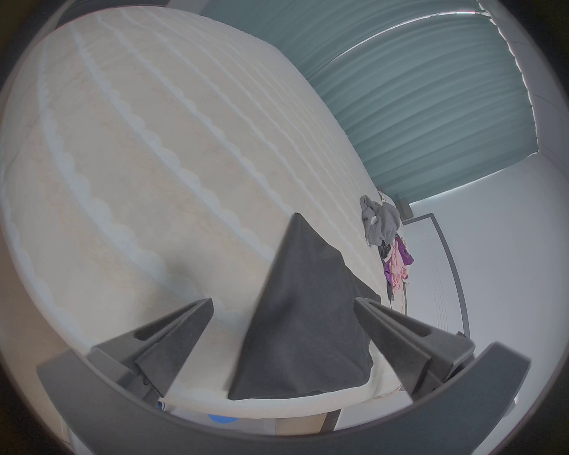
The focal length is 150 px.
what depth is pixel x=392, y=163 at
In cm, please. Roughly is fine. 131cm
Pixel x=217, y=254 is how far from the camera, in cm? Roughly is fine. 13cm
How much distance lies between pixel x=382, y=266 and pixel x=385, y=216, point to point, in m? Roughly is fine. 0.24m
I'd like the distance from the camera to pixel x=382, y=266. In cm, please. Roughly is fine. 58cm
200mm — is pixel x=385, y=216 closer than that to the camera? no
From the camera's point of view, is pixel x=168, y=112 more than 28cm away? no
